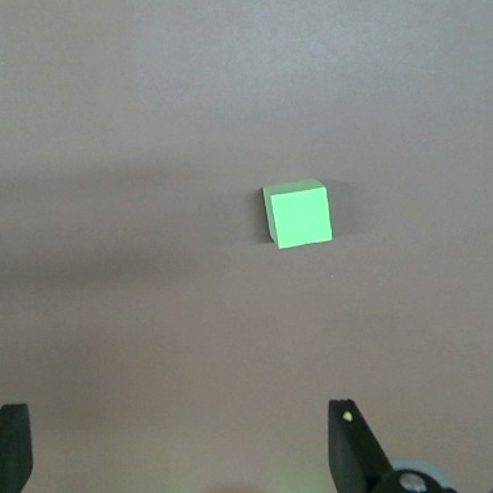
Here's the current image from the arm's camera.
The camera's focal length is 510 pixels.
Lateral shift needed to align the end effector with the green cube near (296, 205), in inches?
Probably 4 inches to the right.

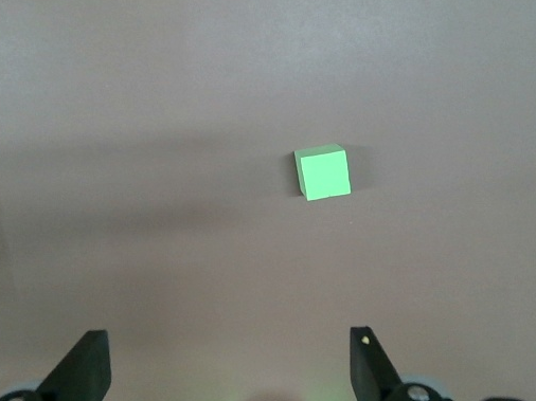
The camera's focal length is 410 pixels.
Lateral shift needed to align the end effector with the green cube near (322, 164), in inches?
Probably 4 inches to the right.

